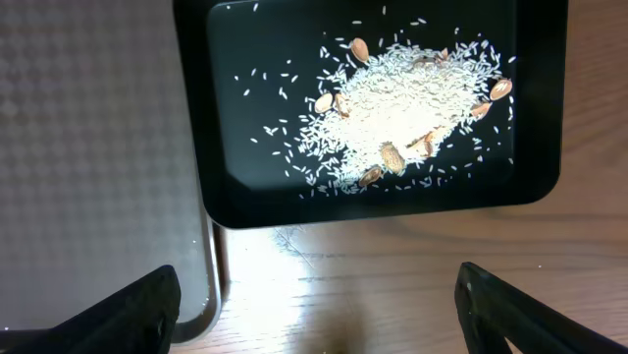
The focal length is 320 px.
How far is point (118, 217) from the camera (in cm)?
28.6
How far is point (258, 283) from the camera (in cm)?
30.0
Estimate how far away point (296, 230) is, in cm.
29.0
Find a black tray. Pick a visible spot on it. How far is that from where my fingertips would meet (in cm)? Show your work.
Where the fingertips would meet: at (310, 292), depth ~ 9.5 cm
Black tray: at (236, 39), depth ~ 25.8 cm
Ahead = object depth - fingertip depth = 25.8 - 9.5 = 16.3 cm
Right of the fingertips ~ -6.0 cm
Down from the fingertips ~ -14.5 cm
Straight-line distance = sqrt(ahead**2 + right**2 + down**2) = sqrt(16.3**2 + (-6.0)**2 + (-14.5)**2) = 22.6 cm
